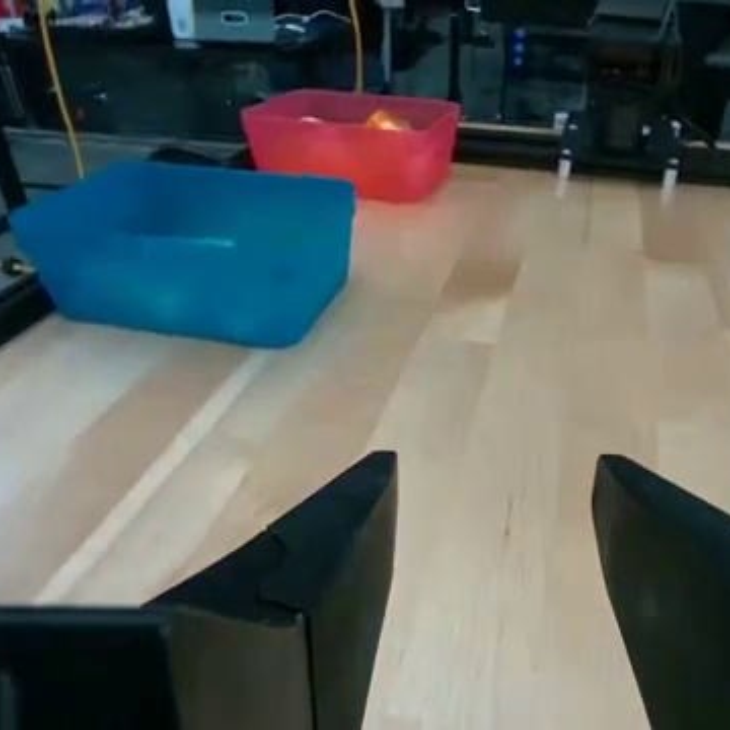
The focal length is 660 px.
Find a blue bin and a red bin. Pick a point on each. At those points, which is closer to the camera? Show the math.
Blue bin: at (177, 250), depth: about 36.5 cm
Red bin: at (307, 132), depth: about 60.7 cm
Compare the depths: 36.5 < 60.7
Closer: blue bin
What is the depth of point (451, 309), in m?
0.45
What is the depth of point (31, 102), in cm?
364.2
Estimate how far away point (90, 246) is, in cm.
37.8
